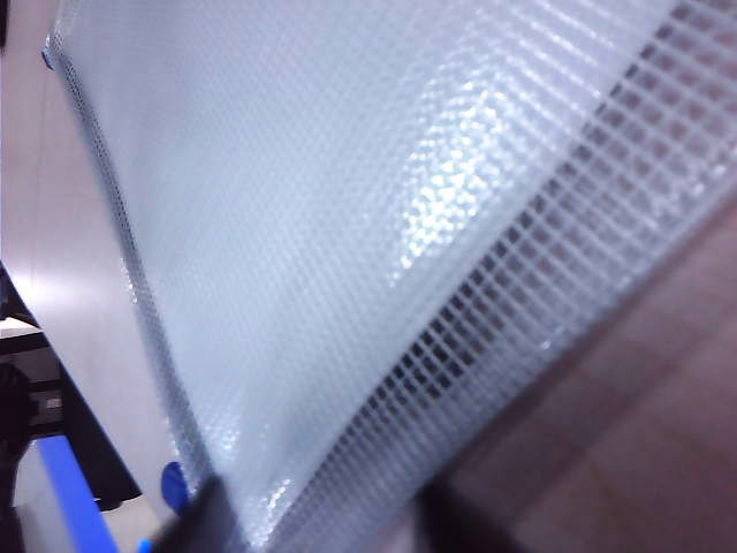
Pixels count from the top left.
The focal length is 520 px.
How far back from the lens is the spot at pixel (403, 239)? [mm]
102 mm.
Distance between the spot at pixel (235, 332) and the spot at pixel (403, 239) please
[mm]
69 mm.
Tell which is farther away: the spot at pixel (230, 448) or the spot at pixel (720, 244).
The spot at pixel (230, 448).
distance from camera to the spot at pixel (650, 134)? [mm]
70 mm.
